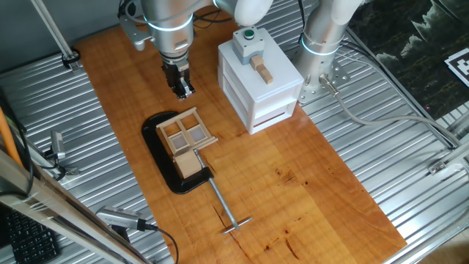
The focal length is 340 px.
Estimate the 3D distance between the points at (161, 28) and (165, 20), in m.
0.02
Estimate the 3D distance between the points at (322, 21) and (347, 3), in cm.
9.9
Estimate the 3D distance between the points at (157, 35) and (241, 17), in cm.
18.7
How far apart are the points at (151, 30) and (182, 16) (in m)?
0.08
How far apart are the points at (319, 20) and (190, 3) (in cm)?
46.7
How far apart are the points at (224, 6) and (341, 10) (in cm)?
41.1
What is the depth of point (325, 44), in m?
1.04
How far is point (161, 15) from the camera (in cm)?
64.5
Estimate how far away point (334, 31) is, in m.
1.00
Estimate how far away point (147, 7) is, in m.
0.64
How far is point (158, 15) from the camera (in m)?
0.65
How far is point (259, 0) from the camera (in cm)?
62.7
